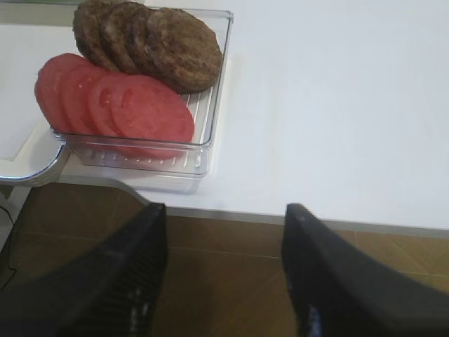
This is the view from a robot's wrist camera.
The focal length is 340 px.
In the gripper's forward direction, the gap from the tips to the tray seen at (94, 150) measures 178 mm.
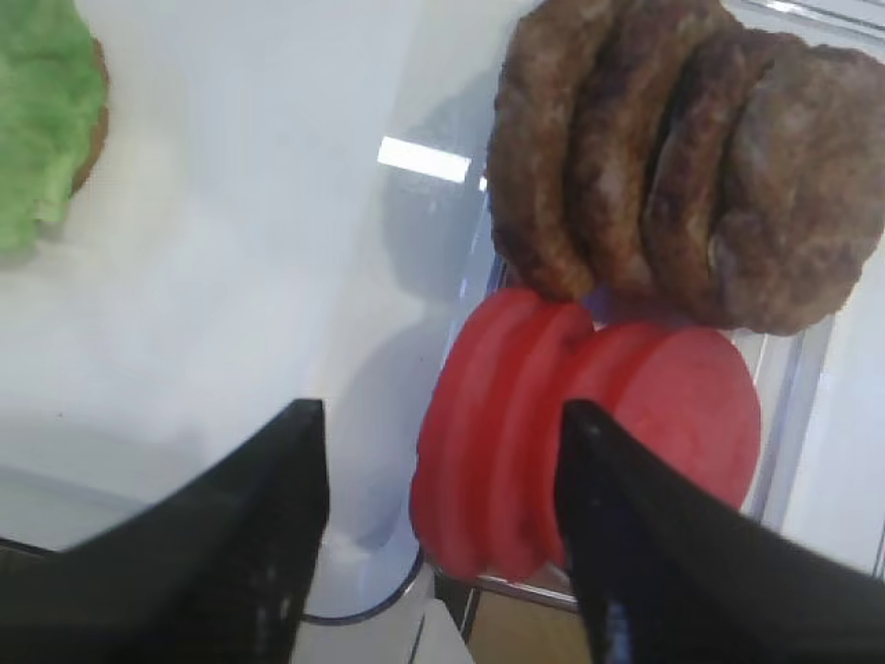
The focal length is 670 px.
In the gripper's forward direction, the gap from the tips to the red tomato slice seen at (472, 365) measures 48 mm.
